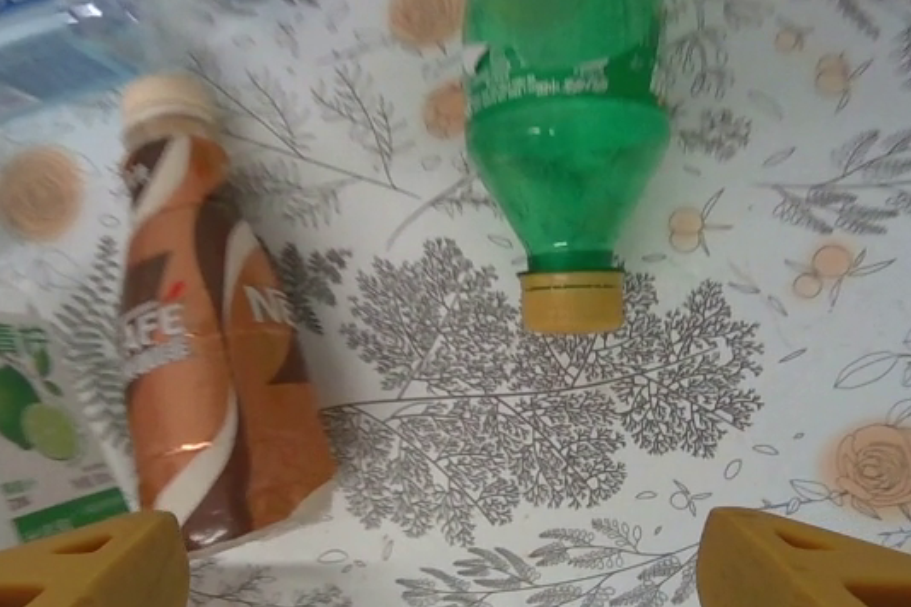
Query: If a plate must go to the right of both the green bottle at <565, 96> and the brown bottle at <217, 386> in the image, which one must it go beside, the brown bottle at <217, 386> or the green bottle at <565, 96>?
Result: the green bottle
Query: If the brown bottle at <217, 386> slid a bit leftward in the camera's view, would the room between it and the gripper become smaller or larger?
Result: larger
